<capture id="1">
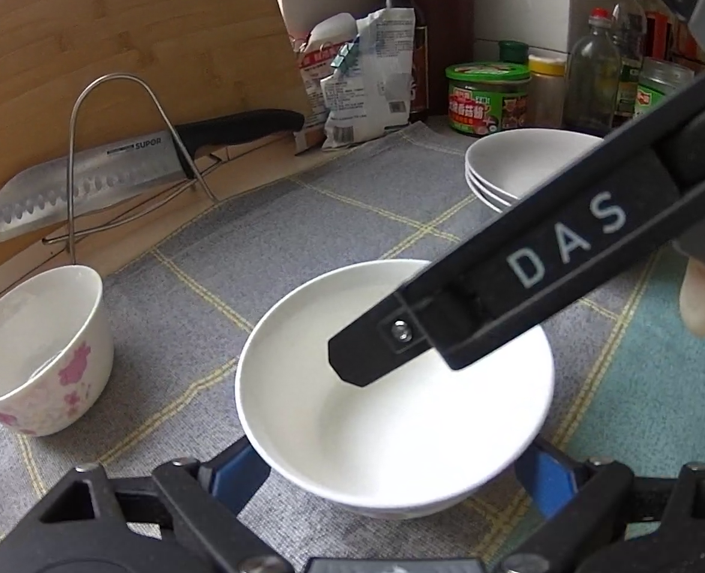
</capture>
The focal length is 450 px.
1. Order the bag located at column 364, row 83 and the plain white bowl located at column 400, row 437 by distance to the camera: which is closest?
I'd say the plain white bowl.
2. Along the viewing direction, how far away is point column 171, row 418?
Roughly 0.208 metres from the viewpoint.
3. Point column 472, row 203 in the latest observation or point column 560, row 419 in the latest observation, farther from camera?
Point column 472, row 203 in the latest observation is further.
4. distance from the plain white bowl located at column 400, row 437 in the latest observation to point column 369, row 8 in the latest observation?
About 0.578 metres.
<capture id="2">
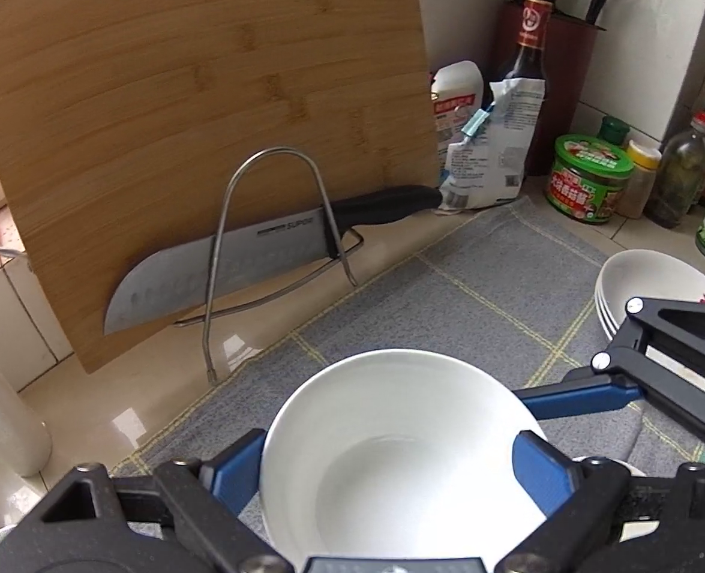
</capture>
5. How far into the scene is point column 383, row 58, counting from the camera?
Close to 0.341 metres.
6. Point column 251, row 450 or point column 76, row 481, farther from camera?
I think point column 251, row 450.
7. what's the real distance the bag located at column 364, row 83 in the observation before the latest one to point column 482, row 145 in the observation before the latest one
0.179 metres
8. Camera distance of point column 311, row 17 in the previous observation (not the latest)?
Its depth is about 0.487 metres.
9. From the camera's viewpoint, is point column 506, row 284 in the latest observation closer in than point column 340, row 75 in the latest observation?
No
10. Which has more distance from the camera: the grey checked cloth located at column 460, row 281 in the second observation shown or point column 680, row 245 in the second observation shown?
It's point column 680, row 245 in the second observation shown.
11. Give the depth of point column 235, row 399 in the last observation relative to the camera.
The depth is 0.300 metres.
